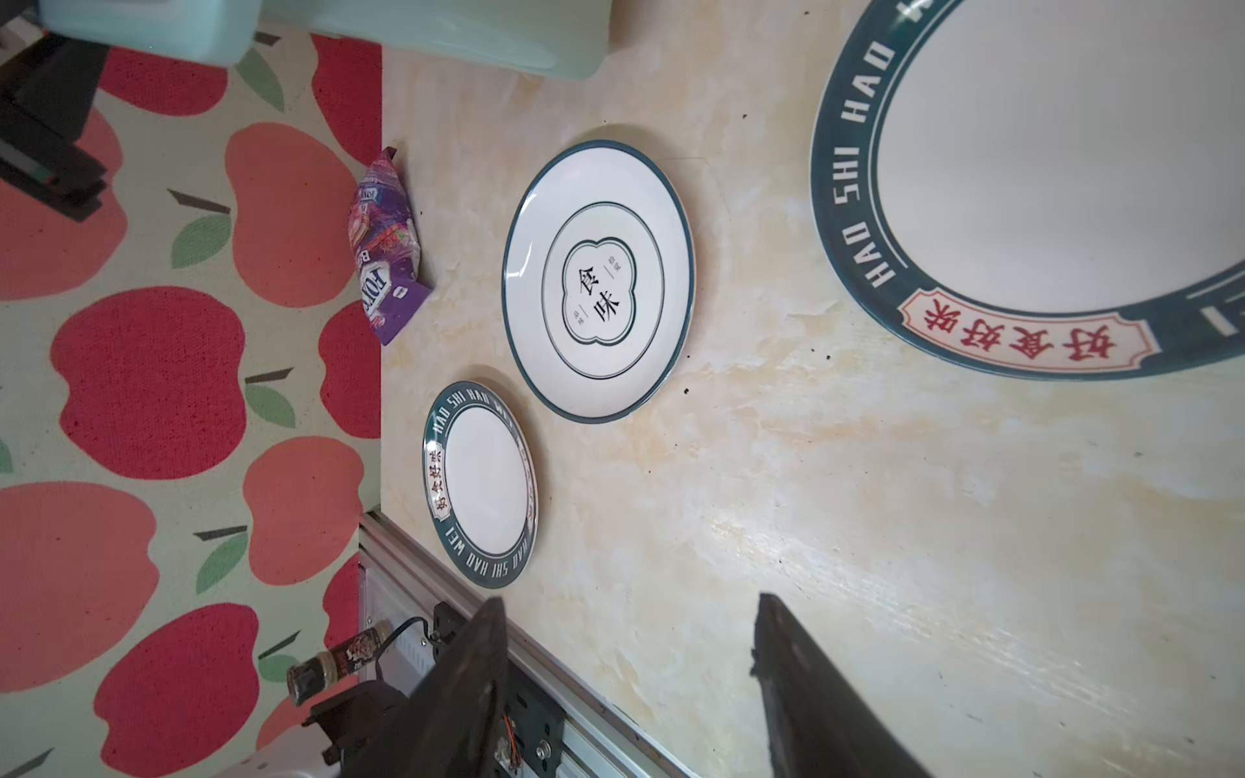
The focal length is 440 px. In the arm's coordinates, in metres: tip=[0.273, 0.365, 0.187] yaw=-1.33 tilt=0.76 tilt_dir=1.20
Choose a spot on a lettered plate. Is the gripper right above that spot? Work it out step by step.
Lettered plate: at (477, 460)
Where the gripper would land: (826, 464)
Gap right in the picture ≈ -0.311 m
Gap up in the picture ≈ -0.045 m
Picture right, in the arm's axes = (cos(yaw), sin(yaw)) = (cos(-1.33), sin(-1.33)) = (0.238, -0.971)
Picture up, in the arm's axes = (-sin(yaw), cos(yaw)) = (0.971, 0.238)
Move = gap right × picture right + gap up × picture up = -0.311 × (0.238, -0.971) + (-0.045) × (0.971, 0.238) = (-0.118, 0.291) m
New position = tip + move = (0.273, 0.365) + (-0.118, 0.291) = (0.155, 0.656) m
Length of the move = √((-0.118)² + 0.291²) = 0.314 m
Lined up (within 0.02 m)? 0.314 ≥ 0.02, so no
